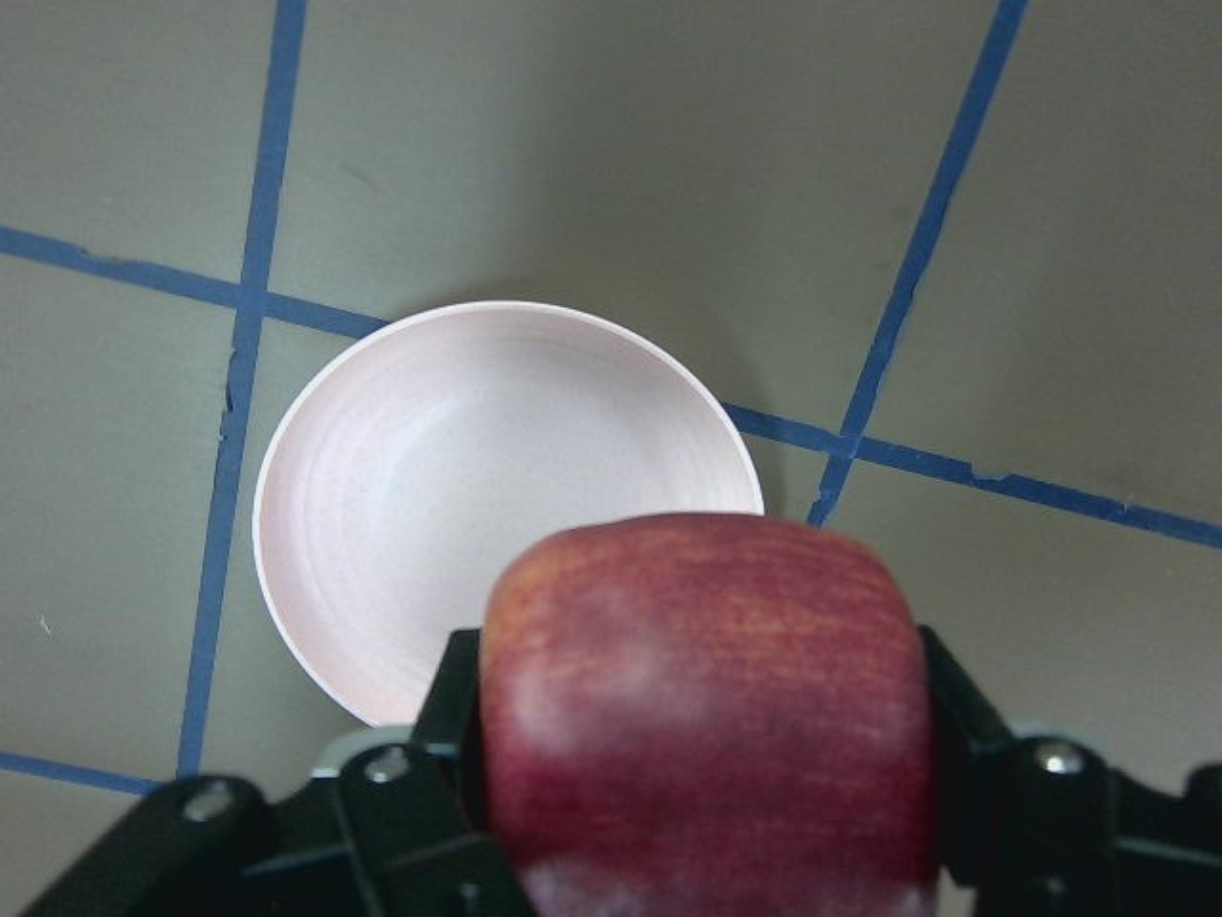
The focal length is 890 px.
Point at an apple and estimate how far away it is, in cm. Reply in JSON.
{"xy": [707, 696], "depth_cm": 11.8}
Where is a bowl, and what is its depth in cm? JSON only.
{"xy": [472, 430], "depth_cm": 35.1}
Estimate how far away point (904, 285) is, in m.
0.344
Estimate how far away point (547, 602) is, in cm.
13.0
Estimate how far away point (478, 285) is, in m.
0.338
